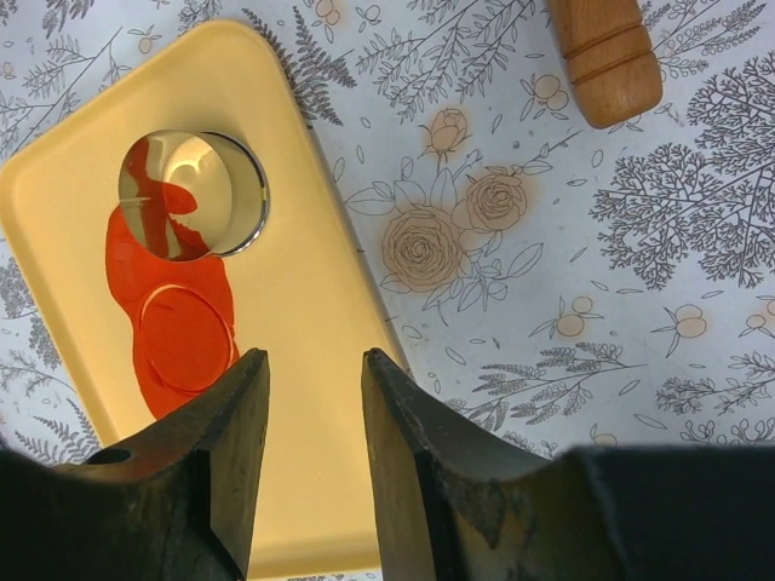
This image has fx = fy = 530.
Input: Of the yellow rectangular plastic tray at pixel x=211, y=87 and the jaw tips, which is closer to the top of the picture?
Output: The yellow rectangular plastic tray at pixel x=211, y=87 is nearer the top of the picture than the jaw tips.
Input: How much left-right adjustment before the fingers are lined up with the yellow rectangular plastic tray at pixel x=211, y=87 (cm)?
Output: 5.6 centimeters left, more or less.
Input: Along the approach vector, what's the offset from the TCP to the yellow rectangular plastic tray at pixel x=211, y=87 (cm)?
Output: 18.0 centimeters.
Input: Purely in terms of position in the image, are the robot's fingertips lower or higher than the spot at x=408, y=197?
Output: In the image, the robot's fingertips appear lower than the spot at x=408, y=197.
